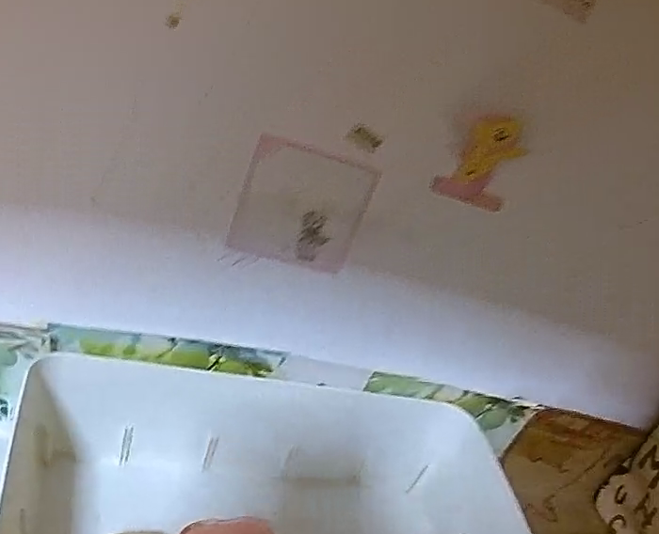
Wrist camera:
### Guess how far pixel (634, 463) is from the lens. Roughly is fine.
Approx. 50 cm.

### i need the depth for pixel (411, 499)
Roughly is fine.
Approx. 43 cm.

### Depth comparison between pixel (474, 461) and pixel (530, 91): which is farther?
Pixel (474, 461).

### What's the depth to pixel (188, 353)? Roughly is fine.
Approx. 35 cm.

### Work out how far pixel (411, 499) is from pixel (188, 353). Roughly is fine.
Approx. 22 cm.

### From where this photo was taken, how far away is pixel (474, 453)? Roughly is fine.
Approx. 39 cm.

